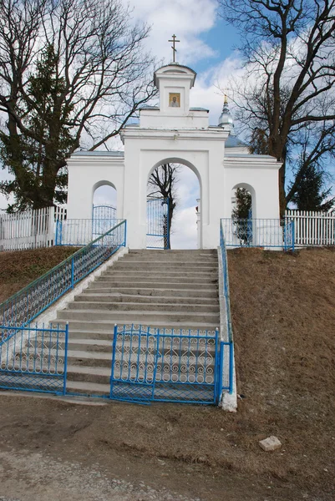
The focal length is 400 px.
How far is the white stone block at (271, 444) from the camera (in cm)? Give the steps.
Edges: (261, 448), (279, 440)
Real size ≈ 22.9 cm
Apparent size = √((279 - 261)² + (448 - 440)²) = 20 px
Distance = focal length · real size / apparent size = 400 · 22.9 / 20 = 458.0 cm
